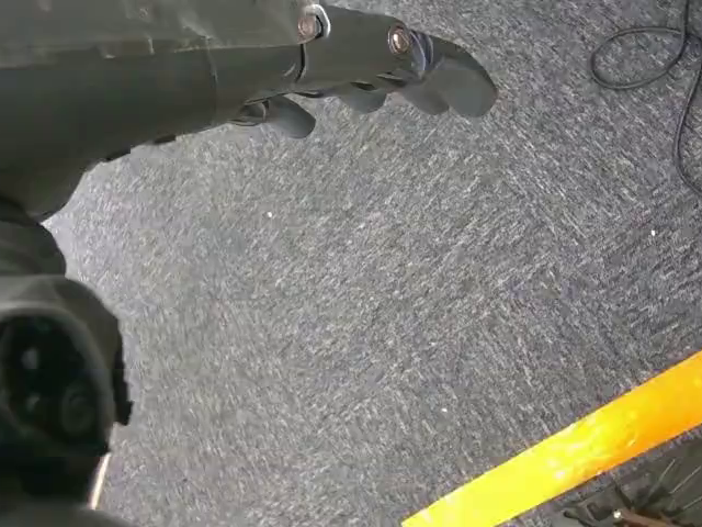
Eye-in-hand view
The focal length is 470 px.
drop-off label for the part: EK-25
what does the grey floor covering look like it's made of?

woven carpet fibres

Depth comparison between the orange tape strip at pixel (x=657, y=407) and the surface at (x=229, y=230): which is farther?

the surface at (x=229, y=230)

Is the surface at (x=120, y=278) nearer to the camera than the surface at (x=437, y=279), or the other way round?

the surface at (x=437, y=279)

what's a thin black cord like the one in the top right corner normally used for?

carrying power or data

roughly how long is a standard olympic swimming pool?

50 metres

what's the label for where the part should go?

the part should go to EK-25.

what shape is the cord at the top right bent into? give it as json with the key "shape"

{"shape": "loop"}

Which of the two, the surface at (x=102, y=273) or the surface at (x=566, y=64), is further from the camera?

the surface at (x=102, y=273)

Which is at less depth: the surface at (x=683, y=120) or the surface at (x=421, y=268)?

the surface at (x=683, y=120)

